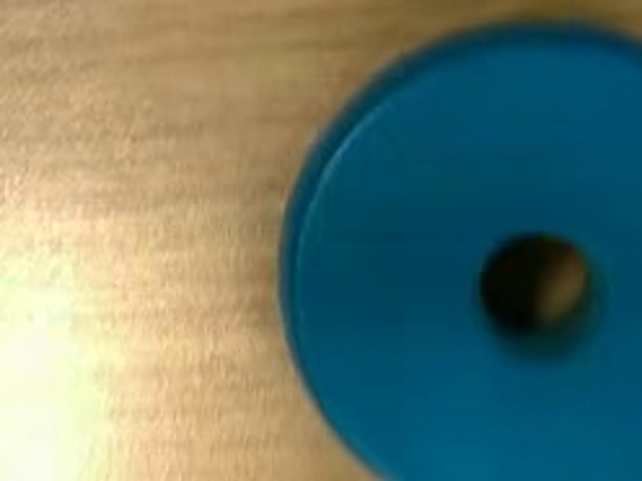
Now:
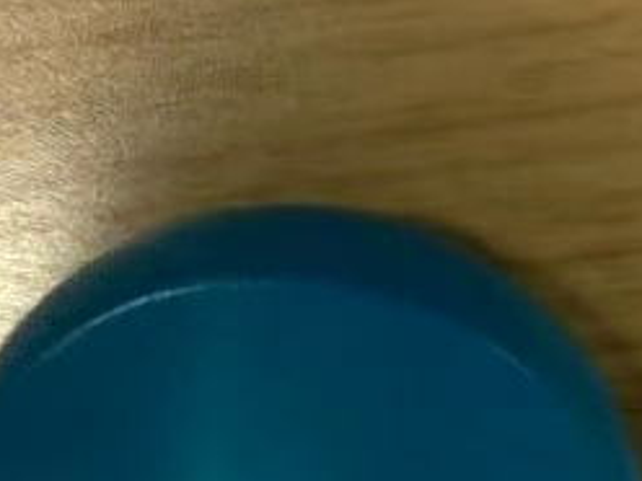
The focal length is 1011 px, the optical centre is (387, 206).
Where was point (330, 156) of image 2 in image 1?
[571, 0]
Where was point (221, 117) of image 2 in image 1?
out of view
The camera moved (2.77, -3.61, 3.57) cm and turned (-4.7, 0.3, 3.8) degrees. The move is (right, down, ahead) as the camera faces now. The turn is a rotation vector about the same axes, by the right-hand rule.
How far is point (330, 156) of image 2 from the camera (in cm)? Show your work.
In image 1: (571, 0)
Lens distortion: small
Without the rotation = (571, 0) rotated by (4.7, -0.3, -3.8) degrees = (552, -100)
Disparity in y = -100 - 156 = -256 px
Pixels from centre = -100 - 206 = -306 px
Depth = (focal length * move down - pixels from centre * move ahead) / disparity = (1011 * (-3.61) - (-306) * 3.57) / (-256) = (-3649.71 - (-1092.42)) / (-256) = -2557.29 / (-256) = 10.0 cm
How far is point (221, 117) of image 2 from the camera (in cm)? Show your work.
In image 1: out of view, so can't triangulate
Estimated depth: about 9.9 cm
